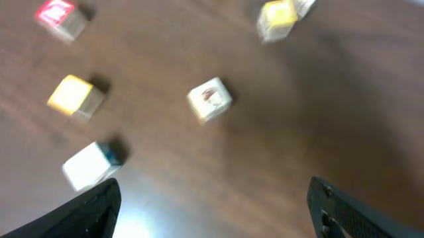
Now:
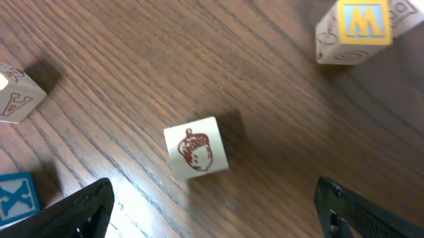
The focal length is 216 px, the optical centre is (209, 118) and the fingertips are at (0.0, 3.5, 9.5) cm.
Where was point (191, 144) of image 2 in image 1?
[208, 93]
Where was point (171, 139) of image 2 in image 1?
[195, 95]
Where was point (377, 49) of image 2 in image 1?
[291, 25]
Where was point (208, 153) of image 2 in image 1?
[219, 95]
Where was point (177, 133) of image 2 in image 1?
[198, 91]
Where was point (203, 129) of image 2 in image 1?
[213, 84]
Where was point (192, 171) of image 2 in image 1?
[212, 106]
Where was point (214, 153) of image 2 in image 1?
[223, 95]
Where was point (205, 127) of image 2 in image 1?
[214, 83]
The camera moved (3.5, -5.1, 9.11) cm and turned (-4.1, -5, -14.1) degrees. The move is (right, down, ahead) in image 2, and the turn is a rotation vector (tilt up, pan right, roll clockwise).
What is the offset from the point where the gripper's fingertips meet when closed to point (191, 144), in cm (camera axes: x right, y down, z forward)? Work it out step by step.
Match in image 1: (208, 93)
Lens distortion: small
Without the rotation = (208, 93) rotated by (4.1, 5, 14.1) degrees = (235, 80)
Parallax in y = 80 − 144 = -64 px
Pixels from centre = 80 − 118 = -38 px
Depth = (focal length × move down − pixels from centre × move ahead) ÷ parallax = (216 × (-5.1) − (-38) × 9.11) ÷ (-64) = (-1101.6 − (-346.18)) ÷ (-64) = -755.42 ÷ (-64) = 11.8 cm
Right of the camera = (x − centre x) × depth ÷ focal length = (191 − 209) × 11.8 ÷ 216 = -1.0 cm
Down from the camera = (y − centre y) × depth ÷ focal length = (144 − 118) × 11.8 ÷ 216 = 1.4 cm
From the fingertips = (right, down, depth) − fingertips = (-1.0, 1.4, 11.8) − (0.0, 3.5, 9.5) = (-1.0, -2.1, 2.3) cm
Would the fingertips close on that exact spot? no
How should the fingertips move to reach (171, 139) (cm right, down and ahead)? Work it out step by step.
Match in image 1: (195, 95)
Lens distortion: small
Without the rotation = (195, 95) rotated by (4.1, 5, 14.1) degrees = (222, 79)
Parallax in y = 79 − 139 = -60 px
Pixels from centre = 79 − 118 = -39 px
Depth = (focal length × move down − pixels from centre × move ahead) ÷ parallax = (216 × (-5.1) − (-39) × 9.11) ÷ (-60) = (-1101.6 − (-355.29)) ÷ (-60) = -746.31 ÷ (-60) = 12.4 cm
Right of the camera = (x − centre x) × depth ÷ focal length = (171 − 209) × 12.4 ÷ 216 = -2.2 cm
Down from the camera = (y − centre y) × depth ÷ focal length = (139 − 118) × 12.4 ÷ 216 = 1.2 cm
From the fingertips = (right, down, depth) − fingertips = (-2.2, 1.2, 12.4) − (0.0, 3.5, 9.5) = (-2.2, -2.3, 2.9) cm
Would the fingertips close on that exact spot? no
